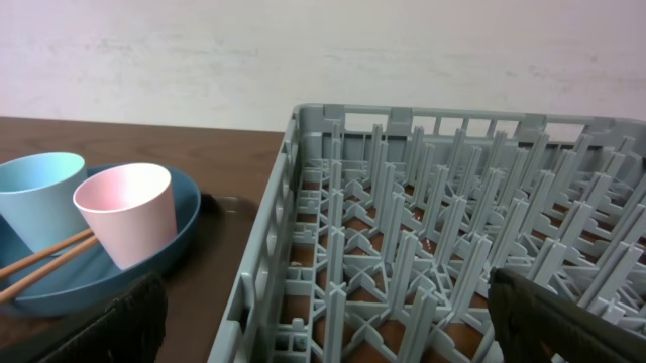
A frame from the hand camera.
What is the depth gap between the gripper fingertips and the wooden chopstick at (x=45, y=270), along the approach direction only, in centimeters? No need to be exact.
13 cm
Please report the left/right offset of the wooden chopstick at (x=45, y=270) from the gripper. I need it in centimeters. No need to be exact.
21 cm to the left
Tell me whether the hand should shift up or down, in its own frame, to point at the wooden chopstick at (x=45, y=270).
down
